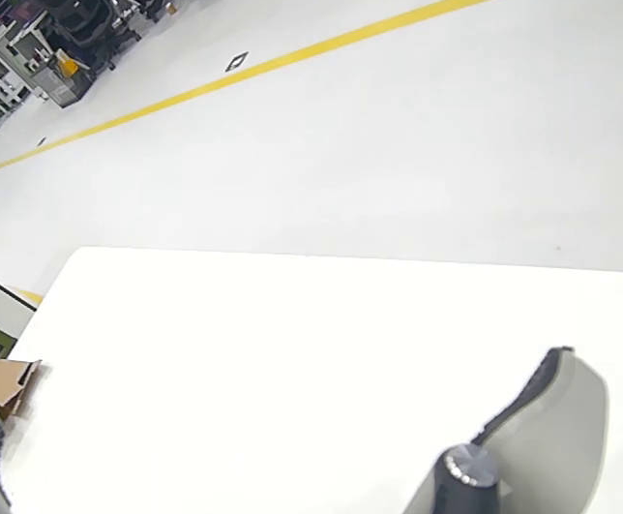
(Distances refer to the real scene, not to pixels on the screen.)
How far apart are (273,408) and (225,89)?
231.0 centimetres

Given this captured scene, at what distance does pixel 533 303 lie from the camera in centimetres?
30.3

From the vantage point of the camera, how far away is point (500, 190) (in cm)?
118.5

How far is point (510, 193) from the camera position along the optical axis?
1.165m

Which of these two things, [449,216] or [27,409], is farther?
[449,216]

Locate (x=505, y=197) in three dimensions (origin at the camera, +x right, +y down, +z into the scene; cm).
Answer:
(44.3, -13.9, 116.6)

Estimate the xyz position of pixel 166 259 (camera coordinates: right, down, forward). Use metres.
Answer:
(-0.181, -0.001, 0.559)

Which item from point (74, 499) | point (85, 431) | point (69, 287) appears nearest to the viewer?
point (74, 499)

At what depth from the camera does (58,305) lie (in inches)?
25.56

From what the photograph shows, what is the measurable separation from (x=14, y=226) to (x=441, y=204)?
9.385ft

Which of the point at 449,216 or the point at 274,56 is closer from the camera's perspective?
the point at 449,216

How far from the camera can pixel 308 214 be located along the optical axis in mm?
1496

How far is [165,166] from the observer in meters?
2.249

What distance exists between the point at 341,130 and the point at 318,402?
1457mm

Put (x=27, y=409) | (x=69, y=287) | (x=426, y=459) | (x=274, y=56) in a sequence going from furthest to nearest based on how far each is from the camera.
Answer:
1. (x=274, y=56)
2. (x=69, y=287)
3. (x=27, y=409)
4. (x=426, y=459)

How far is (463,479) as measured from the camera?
0.072 metres

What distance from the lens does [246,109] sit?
84.71 inches

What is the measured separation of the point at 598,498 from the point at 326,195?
4.333 ft

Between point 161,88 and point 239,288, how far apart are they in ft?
9.363

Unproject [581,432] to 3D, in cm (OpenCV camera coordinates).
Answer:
(4.4, 2.8, 7.7)

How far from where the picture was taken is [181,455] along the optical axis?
0.369 metres

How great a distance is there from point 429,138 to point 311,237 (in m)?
0.432

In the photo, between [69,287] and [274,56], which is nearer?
[69,287]
